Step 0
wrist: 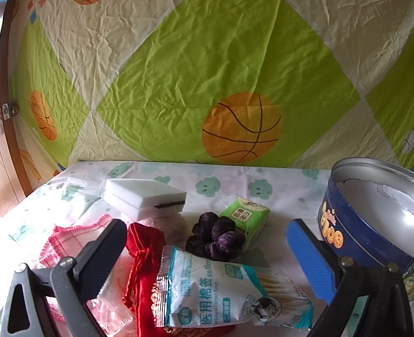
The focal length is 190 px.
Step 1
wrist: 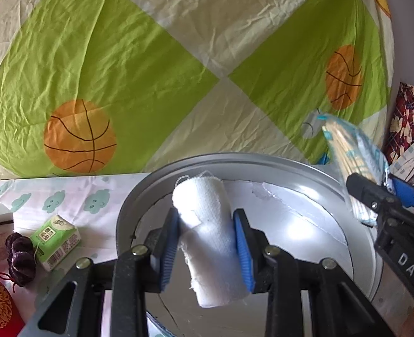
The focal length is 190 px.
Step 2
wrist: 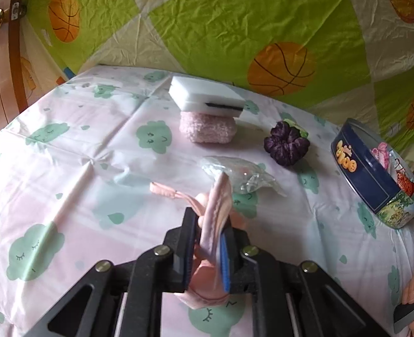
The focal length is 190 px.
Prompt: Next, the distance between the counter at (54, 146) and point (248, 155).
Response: 246 millimetres

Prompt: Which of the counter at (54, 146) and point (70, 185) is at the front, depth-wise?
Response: point (70, 185)

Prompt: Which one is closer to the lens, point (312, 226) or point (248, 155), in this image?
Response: point (312, 226)

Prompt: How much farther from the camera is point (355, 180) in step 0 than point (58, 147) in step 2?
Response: 116 millimetres

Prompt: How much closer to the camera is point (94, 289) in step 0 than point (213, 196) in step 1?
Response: 50 millimetres

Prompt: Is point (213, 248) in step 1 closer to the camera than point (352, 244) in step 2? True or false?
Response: true

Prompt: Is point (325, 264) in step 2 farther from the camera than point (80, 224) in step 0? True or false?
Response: false

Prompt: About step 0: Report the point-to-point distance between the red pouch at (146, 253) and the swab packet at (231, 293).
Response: 77 millimetres

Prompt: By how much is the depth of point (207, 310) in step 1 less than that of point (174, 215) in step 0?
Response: 82 millimetres

